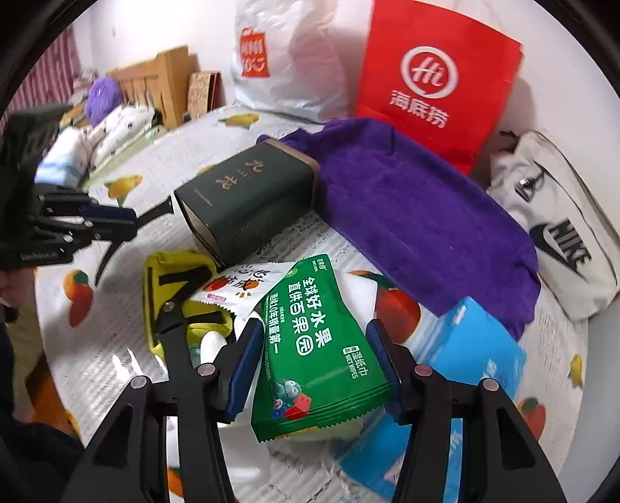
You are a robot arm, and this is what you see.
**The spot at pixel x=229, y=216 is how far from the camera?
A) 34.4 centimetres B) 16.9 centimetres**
B

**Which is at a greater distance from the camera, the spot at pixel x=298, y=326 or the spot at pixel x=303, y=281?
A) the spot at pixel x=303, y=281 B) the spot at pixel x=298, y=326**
A

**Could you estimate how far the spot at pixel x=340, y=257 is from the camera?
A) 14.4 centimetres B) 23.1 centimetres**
B

